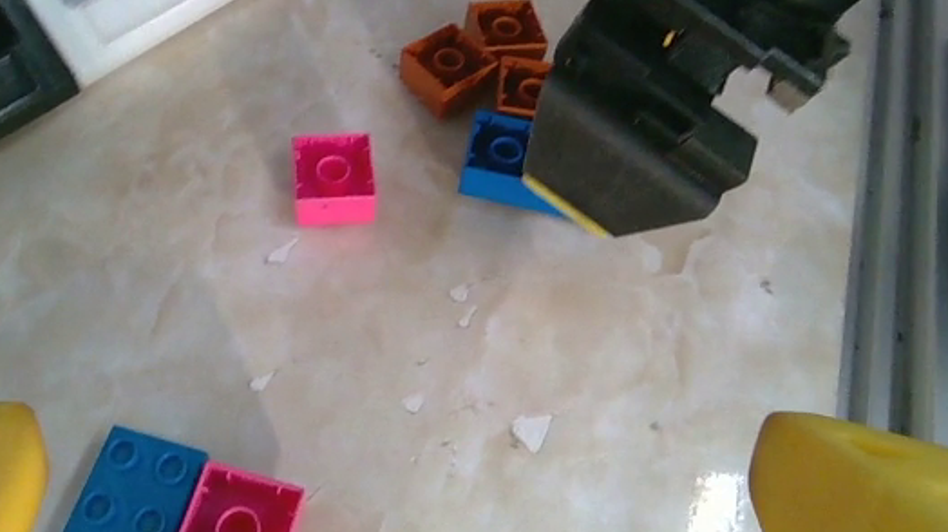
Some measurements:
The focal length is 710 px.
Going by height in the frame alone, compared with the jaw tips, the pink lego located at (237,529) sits lower.
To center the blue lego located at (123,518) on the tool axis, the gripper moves 8.0 centimeters to the left and 10.6 centimeters down.
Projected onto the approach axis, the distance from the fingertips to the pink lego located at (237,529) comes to 7.3 centimeters.
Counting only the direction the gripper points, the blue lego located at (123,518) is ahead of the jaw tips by 7.4 centimeters.
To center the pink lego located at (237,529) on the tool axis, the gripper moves 4.6 centimeters to the left and 10.9 centimeters down.
